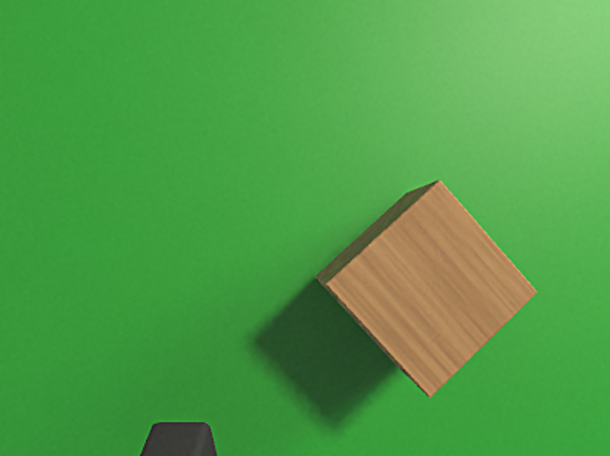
Q1. From the tips of the fingers, how far forward along the approach axis is the block? In centimeters, please.
A1. 8.1 cm

Q2. Does the end effector need a leftward or rightward shift to align with the spot at pixel (105, 236)?
A2. left

Q3. Checking alignment with the spot at pixel (229, 90): does the arm go left or right?
A3. left

Q4. Robot self-check: advance 30 cm in gripper direction; still short of the spot at pixel (105, 236)? Answer yes or no.
A4. no

